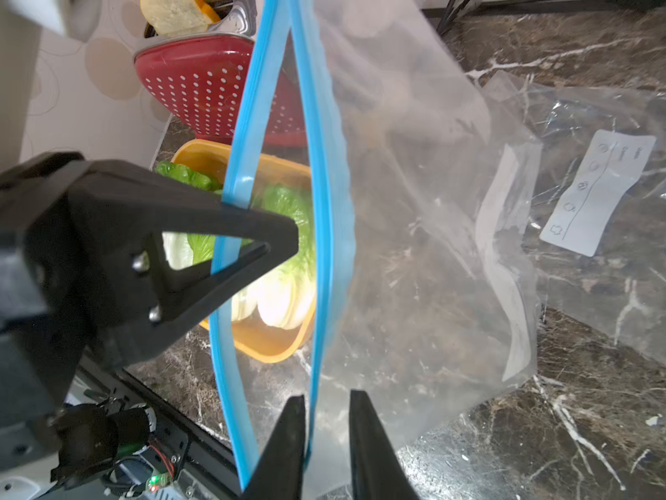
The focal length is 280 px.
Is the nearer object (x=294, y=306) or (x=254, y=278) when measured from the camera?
(x=254, y=278)

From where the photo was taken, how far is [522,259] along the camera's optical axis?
346 mm

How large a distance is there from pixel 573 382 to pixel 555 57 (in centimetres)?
38.7

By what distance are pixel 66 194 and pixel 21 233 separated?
24mm

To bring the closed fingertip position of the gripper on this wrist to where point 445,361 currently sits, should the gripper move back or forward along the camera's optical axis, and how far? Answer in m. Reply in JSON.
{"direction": "forward", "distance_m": 0.253}

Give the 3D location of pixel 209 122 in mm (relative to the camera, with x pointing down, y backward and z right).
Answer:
(-202, -470, -210)

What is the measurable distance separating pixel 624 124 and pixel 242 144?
45.9 centimetres

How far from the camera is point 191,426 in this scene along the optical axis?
0.45 meters

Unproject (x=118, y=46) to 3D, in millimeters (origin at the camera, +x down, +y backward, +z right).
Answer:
(-391, -564, -446)

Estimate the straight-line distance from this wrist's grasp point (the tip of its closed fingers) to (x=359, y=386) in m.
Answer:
0.31

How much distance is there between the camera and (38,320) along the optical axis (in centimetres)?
7.3

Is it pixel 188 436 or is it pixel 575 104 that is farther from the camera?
pixel 188 436

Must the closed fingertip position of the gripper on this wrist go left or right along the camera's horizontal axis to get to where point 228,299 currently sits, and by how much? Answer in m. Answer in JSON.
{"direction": "left", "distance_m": 0.045}

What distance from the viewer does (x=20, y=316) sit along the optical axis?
66mm

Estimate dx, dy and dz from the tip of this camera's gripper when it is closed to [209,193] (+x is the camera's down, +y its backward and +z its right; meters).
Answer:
(-0.072, -0.021, -0.051)

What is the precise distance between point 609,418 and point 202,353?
1.761 ft

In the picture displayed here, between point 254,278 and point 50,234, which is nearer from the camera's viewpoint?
point 50,234

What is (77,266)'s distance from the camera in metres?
0.08

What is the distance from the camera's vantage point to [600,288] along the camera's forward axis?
1.041 feet

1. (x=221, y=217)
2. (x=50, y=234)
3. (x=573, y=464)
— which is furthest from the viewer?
(x=573, y=464)

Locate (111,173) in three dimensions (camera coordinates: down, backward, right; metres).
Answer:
(-0.025, -0.097, -0.079)

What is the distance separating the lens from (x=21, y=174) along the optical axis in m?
0.10

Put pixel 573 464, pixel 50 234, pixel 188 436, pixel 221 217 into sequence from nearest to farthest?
pixel 50 234 → pixel 221 217 → pixel 573 464 → pixel 188 436

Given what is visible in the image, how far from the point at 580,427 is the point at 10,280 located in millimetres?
442

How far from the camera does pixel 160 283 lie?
10.7 cm

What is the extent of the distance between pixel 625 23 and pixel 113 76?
86.3 centimetres

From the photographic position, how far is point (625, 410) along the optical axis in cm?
29.1
